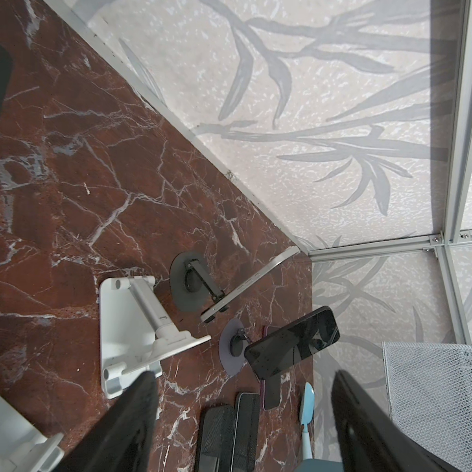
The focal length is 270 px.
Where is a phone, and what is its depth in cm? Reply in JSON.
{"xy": [308, 335], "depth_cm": 40.7}
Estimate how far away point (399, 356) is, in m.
0.643
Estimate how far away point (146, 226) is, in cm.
34.3
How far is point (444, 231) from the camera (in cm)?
67.4
